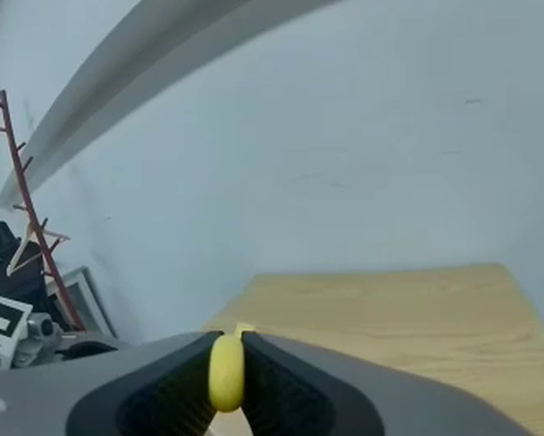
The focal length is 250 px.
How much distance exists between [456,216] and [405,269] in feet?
0.521

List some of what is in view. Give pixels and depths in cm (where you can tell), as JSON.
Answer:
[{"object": "brush", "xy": [225, 375]}, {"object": "coat rack", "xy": [33, 227], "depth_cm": 76.7}]

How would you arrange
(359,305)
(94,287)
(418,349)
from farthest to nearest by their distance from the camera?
(94,287) > (359,305) > (418,349)

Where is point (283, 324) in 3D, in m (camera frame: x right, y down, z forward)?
(0.025, 0.200, 0.450)

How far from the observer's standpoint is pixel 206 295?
2.700 ft

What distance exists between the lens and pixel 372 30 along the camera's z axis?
40.9cm

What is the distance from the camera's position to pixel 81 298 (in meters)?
1.187

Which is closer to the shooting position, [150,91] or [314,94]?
[314,94]

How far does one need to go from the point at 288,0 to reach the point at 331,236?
1.757 feet

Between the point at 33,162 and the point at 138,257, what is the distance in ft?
3.533

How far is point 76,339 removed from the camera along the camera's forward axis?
19.6 cm

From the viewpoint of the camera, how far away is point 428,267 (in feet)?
1.719

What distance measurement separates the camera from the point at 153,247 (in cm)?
85.8

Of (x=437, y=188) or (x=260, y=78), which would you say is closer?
(x=437, y=188)

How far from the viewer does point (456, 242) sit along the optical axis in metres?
0.486

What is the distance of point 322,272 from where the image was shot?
0.624m

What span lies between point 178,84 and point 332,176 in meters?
0.477

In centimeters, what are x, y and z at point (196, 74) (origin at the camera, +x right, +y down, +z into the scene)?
(-18.8, -37.5, 57.1)
